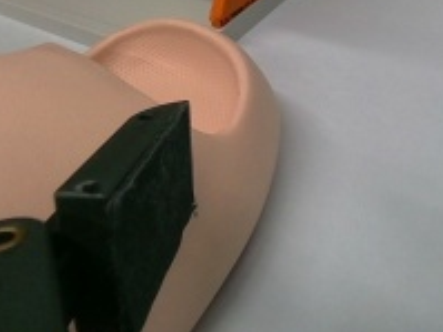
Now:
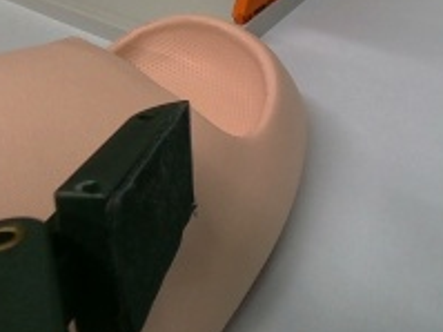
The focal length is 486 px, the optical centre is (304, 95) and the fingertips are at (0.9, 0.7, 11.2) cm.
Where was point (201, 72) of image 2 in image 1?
[176, 74]
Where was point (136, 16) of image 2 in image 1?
[116, 22]
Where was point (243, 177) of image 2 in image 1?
[217, 172]
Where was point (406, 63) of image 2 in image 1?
[382, 61]
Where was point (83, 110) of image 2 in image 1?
[57, 112]
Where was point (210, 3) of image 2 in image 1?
[187, 7]
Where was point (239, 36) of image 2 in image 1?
[213, 39]
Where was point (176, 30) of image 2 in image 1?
[153, 34]
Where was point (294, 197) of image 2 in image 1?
[268, 191]
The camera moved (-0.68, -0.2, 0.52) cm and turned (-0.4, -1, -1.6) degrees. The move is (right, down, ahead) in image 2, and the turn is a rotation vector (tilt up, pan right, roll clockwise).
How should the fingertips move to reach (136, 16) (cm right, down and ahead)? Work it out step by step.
Match in image 1: (116, 22)
Lens distortion: small
Without the rotation = (116, 22) rotated by (0.4, 1, 1.6) degrees = (128, 14)
Shift in x = 128 - 136 = -8 px, too small to triangulate
Depth by eye ≈ 26.4 cm
Right of the camera = (x - centre x) · depth / focal length = (136 - 304) · 26.4 / 486 = -9.1 cm
Down from the camera = (y - centre y) · depth / focal length = (16 - 95) · 26.4 / 486 = -4.3 cm
From the fingertips = (right, down, depth) - fingertips = (-9.1, -4.3, 26.4) - (0.9, 0.7, 11.2) = (-10.0, -5.0, 15.2) cm
Would the fingertips close on that exact spot? no
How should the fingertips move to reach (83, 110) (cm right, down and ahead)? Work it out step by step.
Match in image 1: (57, 112)
Lens distortion: small
Without the rotation = (57, 112) rotated by (0.4, 1, 1.6) degrees = (67, 102)
Shift in x = 67 - 83 = -16 px
Pixels from centre = 67 - 304 = -237 px
Depth = (focal length · move right - pixels from centre · move ahead) / shift = (486 · (-0.68) - (-237) · 0.52) / (-16) = (-330.48 - (-123.24)) / (-16) = -207.24 / (-16) = 13.0 cm
Right of the camera = (x - centre x) · depth / focal length = (83 - 304) · 13.0 / 486 = -5.9 cm
Down from the camera = (y - centre y) · depth / focal length = (110 - 95) · 13.0 / 486 = 0.4 cm
From the fingertips = (right, down, depth) - fingertips = (-5.9, 0.4, 13.0) - (0.9, 0.7, 11.2) = (-6.8, -0.3, 1.8) cm
Would the fingertips close on that exact spot? no
